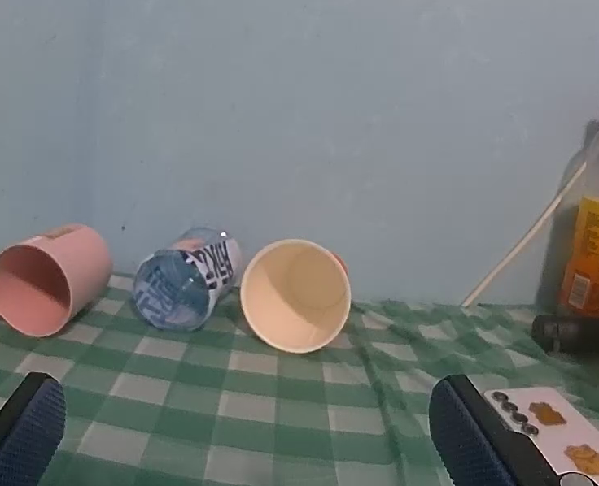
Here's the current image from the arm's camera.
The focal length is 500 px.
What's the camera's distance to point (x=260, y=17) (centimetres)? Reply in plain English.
Roughly 44.8 cm.
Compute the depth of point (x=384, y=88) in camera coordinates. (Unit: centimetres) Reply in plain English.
Estimated at 47.5 cm.
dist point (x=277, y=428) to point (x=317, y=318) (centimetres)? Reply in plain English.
It comes to 14.7 cm.
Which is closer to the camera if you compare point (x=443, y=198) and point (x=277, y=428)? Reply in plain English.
Pretty sure it's point (x=277, y=428).
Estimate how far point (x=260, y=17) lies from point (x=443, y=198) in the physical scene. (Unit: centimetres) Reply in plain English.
Roughly 25.9 cm in a straight line.
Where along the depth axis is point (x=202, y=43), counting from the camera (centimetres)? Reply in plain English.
45.0 cm from the camera.
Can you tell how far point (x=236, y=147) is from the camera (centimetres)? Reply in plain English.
It's 48.0 cm away.
